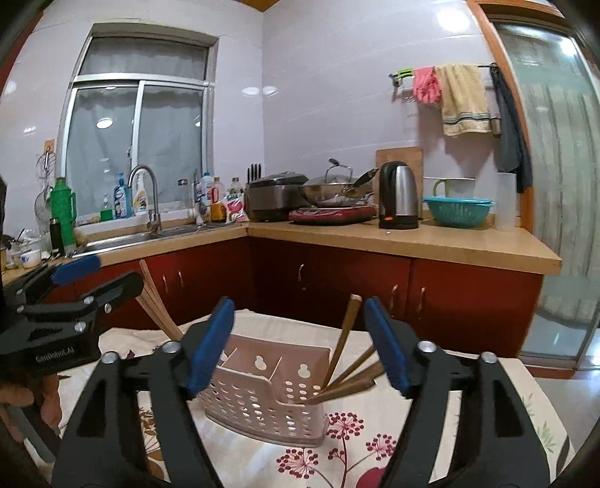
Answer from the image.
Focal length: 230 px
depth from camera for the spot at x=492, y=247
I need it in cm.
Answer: 41.5 centimetres
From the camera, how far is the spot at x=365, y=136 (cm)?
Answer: 113.4 centimetres
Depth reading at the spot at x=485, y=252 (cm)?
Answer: 40.0 centimetres
